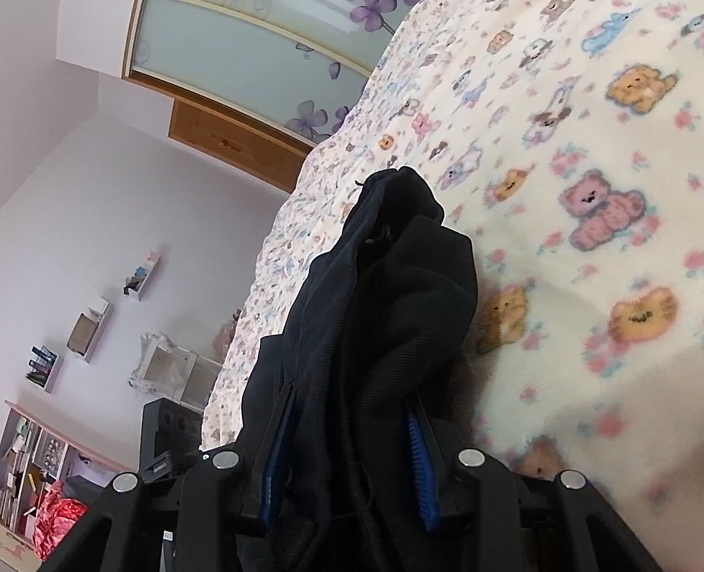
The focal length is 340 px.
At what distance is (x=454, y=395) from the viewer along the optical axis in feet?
0.444

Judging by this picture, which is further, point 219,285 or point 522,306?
point 219,285

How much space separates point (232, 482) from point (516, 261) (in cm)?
13.5

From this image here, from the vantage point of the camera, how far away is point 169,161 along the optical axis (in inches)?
120.08

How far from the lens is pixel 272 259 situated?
3.275ft

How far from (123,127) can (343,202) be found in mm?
3827

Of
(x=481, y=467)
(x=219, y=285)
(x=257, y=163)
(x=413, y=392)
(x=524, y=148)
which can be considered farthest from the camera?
(x=257, y=163)

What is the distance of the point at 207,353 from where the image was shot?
2462mm

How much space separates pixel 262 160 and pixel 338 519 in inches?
138.72

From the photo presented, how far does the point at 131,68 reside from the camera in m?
1.910

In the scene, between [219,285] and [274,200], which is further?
[274,200]

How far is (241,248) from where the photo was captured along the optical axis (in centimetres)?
303.1

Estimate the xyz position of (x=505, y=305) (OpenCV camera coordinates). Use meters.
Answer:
(0.064, 0.008, 0.133)

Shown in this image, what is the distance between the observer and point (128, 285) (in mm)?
2338

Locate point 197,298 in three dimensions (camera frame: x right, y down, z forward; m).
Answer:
(-1.263, 0.090, 2.627)

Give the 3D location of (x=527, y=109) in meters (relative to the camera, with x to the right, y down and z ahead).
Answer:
(0.106, -0.109, 0.171)

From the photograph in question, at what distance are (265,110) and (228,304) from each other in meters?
1.567

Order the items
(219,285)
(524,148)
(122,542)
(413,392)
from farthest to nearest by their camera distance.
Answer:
(219,285)
(524,148)
(413,392)
(122,542)

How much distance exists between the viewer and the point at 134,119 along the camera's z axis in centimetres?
285.5

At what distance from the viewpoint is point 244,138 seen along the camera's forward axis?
300.0 cm

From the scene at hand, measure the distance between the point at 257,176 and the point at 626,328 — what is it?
372.2 cm

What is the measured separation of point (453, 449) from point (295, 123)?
100.99 inches

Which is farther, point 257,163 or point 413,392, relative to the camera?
point 257,163
